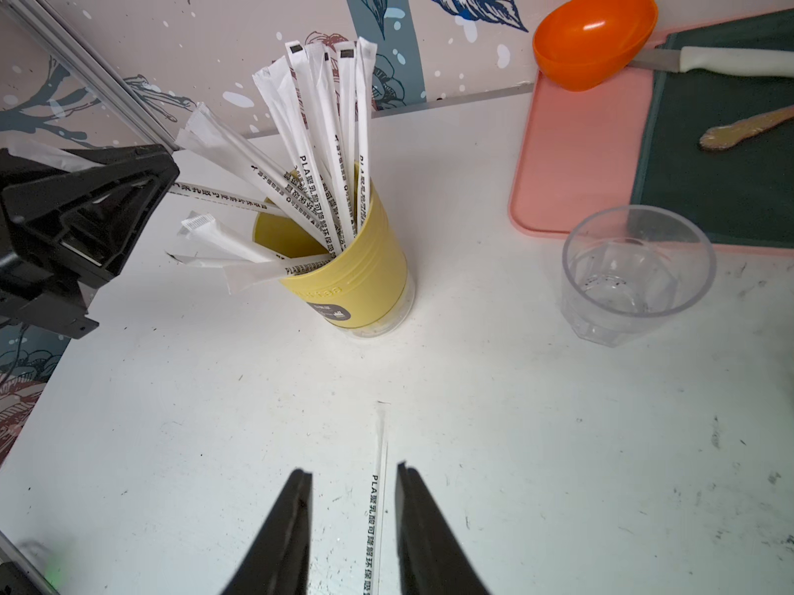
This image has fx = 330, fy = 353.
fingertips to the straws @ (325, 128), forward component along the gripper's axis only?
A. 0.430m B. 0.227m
B.
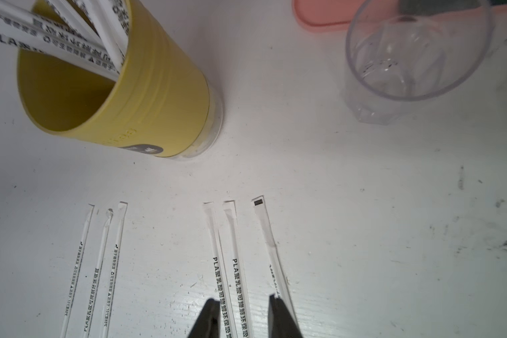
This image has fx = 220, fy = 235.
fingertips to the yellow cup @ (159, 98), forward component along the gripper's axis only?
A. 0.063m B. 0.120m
B.
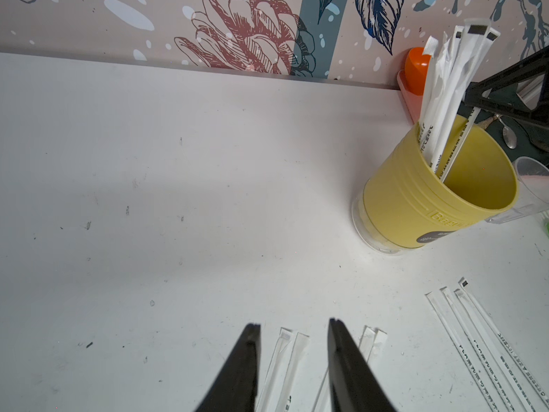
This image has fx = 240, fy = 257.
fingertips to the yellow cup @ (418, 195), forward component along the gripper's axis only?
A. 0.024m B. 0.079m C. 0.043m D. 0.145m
D.
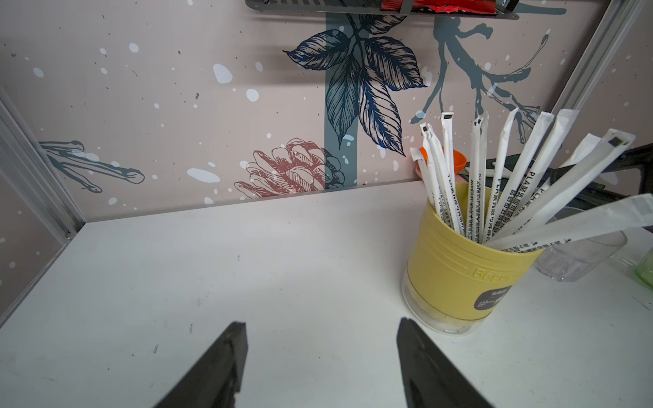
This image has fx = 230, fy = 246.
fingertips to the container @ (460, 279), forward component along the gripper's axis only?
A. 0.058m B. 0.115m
B.
